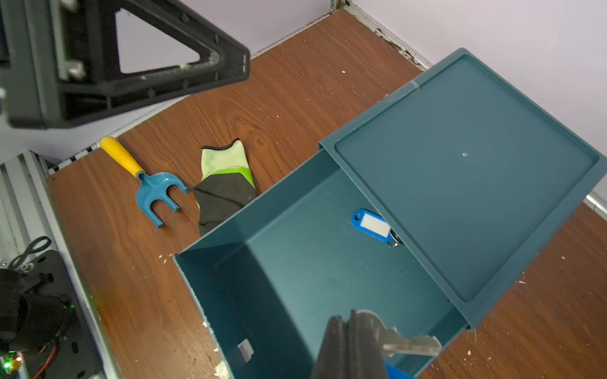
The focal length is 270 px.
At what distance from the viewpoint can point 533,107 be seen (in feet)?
0.872

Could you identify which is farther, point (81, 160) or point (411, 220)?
point (81, 160)

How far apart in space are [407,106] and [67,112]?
0.276 m

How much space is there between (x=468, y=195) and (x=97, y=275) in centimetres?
54.3

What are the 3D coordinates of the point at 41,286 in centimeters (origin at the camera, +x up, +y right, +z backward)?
(-13.4, -38.6, -45.6)

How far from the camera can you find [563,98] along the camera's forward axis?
362 mm

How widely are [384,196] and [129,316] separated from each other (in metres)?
0.419

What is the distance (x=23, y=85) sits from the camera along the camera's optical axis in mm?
110

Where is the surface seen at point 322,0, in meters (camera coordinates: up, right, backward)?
(0.451, 0.051, -0.668)

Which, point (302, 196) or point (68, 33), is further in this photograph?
point (302, 196)

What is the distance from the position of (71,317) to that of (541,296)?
27.50 inches

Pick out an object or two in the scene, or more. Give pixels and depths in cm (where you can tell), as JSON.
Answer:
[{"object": "silver key", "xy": [411, 344]}, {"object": "open drawer", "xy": [233, 271], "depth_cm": 40.8}]

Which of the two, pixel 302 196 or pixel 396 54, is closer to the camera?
pixel 302 196

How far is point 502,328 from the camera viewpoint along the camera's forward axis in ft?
1.234

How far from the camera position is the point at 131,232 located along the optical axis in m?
0.497

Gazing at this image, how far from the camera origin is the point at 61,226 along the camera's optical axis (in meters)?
0.506

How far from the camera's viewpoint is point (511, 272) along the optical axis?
203mm

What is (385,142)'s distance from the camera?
269 mm
